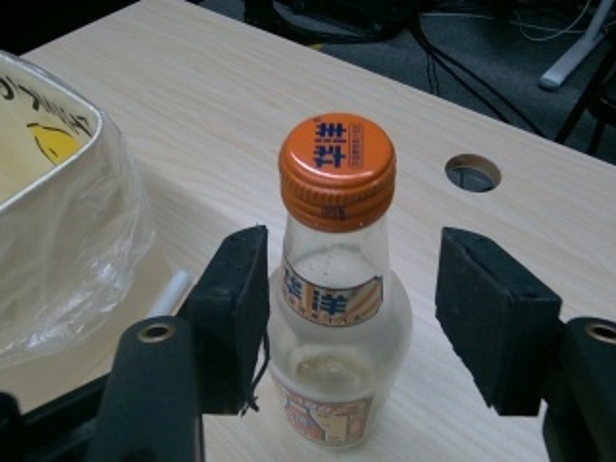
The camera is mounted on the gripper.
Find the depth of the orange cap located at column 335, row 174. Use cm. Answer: 9.1 cm
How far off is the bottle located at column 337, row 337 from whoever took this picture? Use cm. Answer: 13.5 cm
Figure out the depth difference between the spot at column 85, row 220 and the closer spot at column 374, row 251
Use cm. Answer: 10.0 cm
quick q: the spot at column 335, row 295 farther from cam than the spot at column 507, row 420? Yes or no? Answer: no
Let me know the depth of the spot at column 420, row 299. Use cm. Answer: 30.1 cm
